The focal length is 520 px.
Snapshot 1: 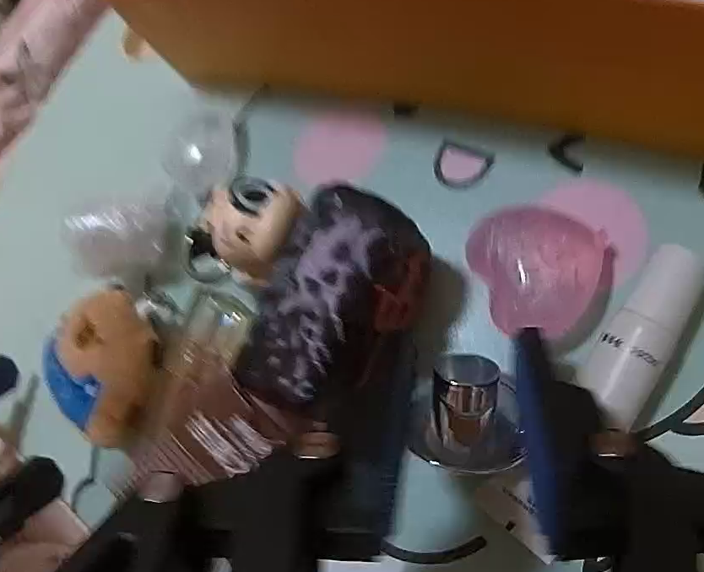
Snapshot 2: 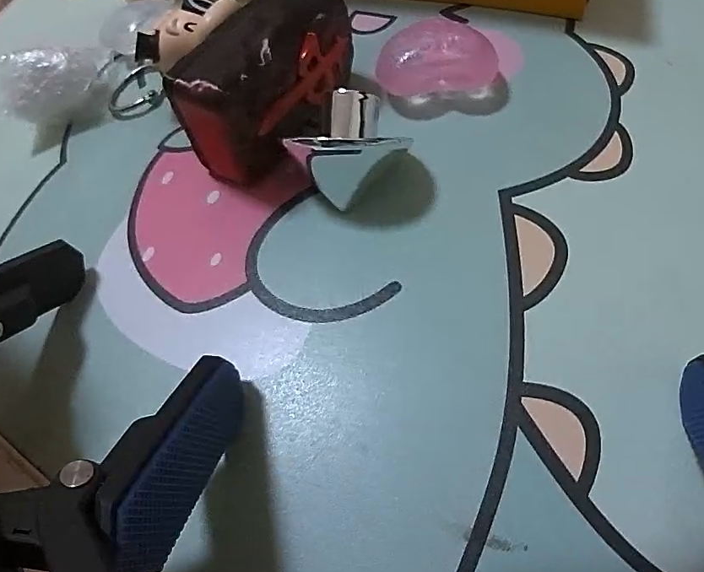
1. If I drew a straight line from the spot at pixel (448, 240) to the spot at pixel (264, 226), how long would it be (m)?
Roughly 0.051 m
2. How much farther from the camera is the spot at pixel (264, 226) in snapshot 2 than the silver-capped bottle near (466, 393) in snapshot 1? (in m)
0.034 m
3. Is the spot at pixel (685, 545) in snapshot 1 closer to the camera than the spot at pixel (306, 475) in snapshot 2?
Yes
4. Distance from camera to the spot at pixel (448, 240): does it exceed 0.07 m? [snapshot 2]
Yes
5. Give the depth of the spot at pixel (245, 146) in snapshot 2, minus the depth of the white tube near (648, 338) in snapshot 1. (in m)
0.024 m
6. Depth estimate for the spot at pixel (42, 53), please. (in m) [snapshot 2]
Roughly 0.165 m
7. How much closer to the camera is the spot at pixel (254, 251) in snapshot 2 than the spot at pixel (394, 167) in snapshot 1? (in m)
0.029 m
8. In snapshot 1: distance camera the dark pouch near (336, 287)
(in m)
Roughly 0.122 m
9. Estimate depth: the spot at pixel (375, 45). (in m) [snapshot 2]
Roughly 0.174 m
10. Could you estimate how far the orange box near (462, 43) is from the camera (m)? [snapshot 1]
Roughly 0.122 m
